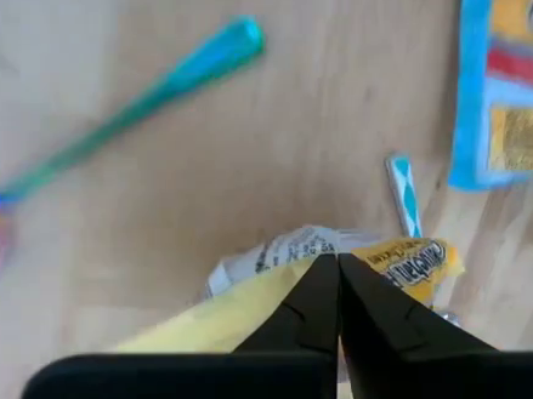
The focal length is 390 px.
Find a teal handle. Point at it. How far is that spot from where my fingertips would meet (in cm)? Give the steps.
Where the fingertips would meet: pixel (332, 266), depth ≈ 11.0 cm
Teal handle: pixel (232, 49), depth ≈ 18.1 cm
Forward = object depth − fingertip depth = 18.1 − 11.0 = 7.1 cm
Right of the fingertips ≈ -3.9 cm
Down from the fingertips ≈ -8.8 cm
Straight-line distance = √(forward² + right² + down²) = √(7.1² + (-3.9)² + (-8.8)²) = 12.0 cm
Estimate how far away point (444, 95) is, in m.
0.231
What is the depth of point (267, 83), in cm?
19.3
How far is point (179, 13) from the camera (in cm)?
16.9
